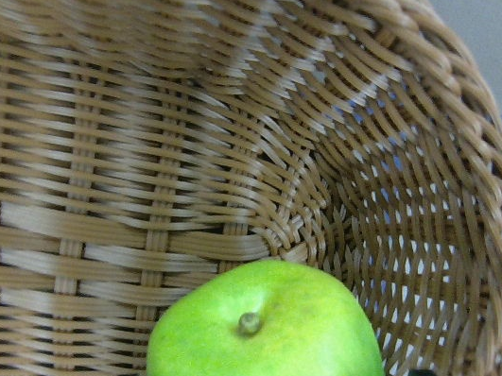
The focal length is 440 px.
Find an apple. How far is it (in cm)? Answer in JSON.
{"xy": [266, 361], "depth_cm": 13.8}
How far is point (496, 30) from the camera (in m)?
0.210
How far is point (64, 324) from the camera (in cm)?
18.7
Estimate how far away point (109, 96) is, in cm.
17.8
